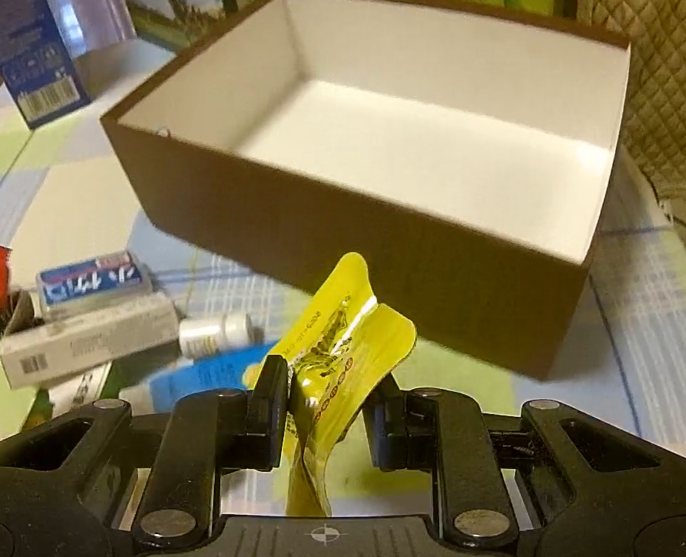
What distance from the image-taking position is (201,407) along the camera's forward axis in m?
0.09

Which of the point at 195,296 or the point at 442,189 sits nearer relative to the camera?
the point at 195,296

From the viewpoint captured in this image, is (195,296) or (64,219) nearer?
(195,296)

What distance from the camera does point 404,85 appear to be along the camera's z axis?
1.632 ft

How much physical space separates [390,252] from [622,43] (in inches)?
10.23

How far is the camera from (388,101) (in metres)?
0.51

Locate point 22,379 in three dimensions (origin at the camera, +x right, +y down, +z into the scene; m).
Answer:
(-0.206, 0.069, 0.299)

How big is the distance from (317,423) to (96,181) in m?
0.48

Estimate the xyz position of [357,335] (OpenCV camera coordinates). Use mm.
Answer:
(3, 13, 119)

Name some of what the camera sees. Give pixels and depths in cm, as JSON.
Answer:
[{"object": "blue-and-white carton", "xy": [94, 279], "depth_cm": 36.2}, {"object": "yellow snack pouch", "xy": [340, 355], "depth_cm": 11.8}, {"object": "small white bottle", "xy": [215, 333], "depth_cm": 34.3}, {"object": "long white carton", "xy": [90, 340], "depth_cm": 32.0}]

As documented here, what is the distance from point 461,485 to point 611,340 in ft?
1.00

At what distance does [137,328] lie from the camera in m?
0.34

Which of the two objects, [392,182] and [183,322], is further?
[392,182]

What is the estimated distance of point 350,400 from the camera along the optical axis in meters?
0.11

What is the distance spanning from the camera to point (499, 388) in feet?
1.05

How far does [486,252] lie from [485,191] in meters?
0.19

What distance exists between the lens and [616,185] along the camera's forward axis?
40.8 cm

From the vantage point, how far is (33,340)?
30.6 cm
